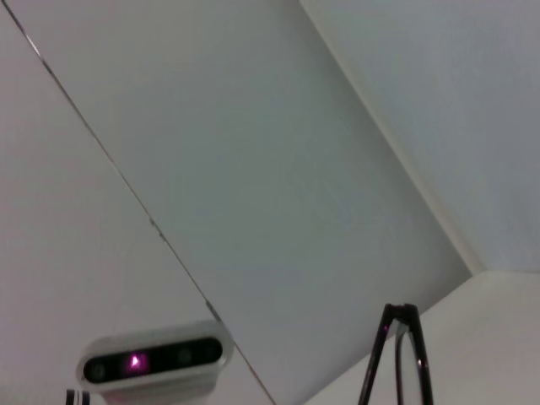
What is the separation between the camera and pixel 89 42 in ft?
2.173

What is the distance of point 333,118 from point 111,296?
399 mm

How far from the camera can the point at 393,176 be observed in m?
0.788

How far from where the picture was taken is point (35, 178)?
2.097 ft

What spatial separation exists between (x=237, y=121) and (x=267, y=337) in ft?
1.009

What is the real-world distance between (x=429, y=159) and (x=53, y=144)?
517 mm

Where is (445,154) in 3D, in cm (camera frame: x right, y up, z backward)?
(23.7, 6.9, -71.5)

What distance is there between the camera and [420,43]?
0.619m

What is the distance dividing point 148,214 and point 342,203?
11.08 inches

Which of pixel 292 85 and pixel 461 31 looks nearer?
pixel 461 31

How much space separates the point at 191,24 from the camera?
0.705m

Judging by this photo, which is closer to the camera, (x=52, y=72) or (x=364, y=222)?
(x=52, y=72)

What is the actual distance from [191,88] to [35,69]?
19.3 cm

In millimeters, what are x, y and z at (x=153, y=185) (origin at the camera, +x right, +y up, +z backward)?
(-163, 25, -682)

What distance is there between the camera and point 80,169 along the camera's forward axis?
655 millimetres

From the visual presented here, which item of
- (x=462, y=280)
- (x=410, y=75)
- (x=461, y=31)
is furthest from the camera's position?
(x=462, y=280)

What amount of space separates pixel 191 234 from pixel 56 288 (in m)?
0.179

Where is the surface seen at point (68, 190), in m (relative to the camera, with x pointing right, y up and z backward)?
(-0.262, 0.017, -0.651)

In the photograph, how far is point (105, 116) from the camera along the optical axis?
665 mm

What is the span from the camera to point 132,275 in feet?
2.203

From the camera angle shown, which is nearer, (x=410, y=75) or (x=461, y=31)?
(x=461, y=31)

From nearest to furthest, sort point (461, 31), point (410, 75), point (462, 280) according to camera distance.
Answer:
point (461, 31), point (410, 75), point (462, 280)

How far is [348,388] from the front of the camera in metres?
0.724
